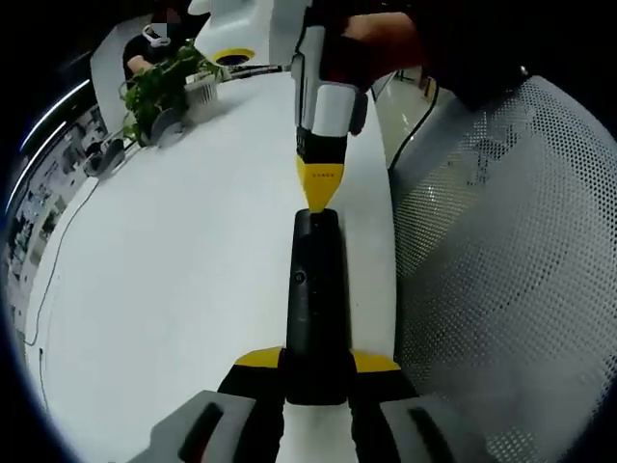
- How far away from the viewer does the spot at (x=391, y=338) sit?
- It's about 12.7 cm away.
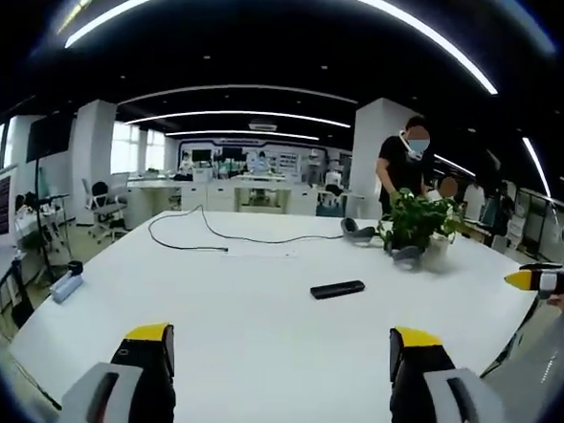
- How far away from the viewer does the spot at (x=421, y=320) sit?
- It's about 33.1 cm away.
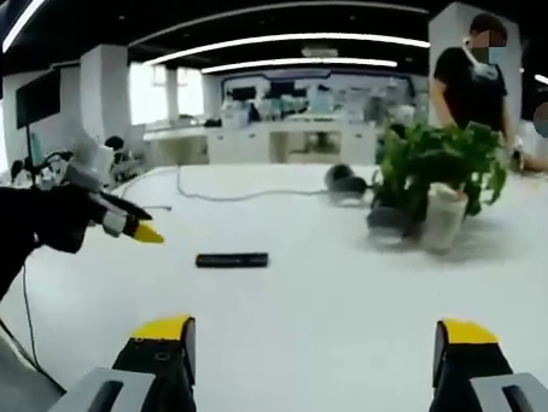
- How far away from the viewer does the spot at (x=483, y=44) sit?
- It's about 80.7 cm away.
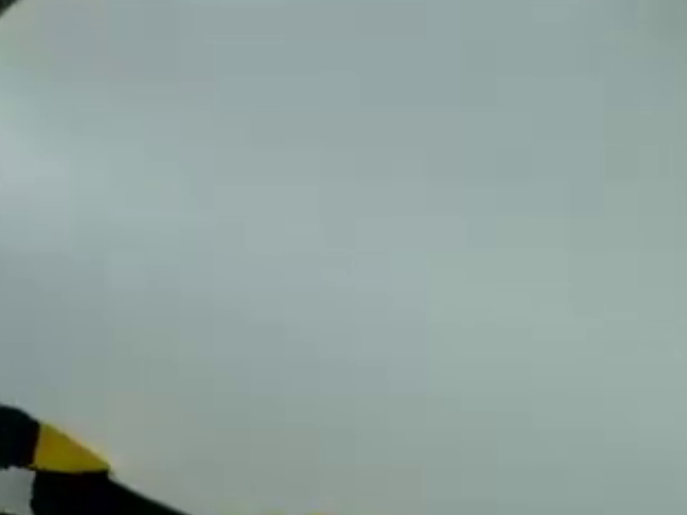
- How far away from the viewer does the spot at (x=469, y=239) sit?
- It's about 21.3 cm away.
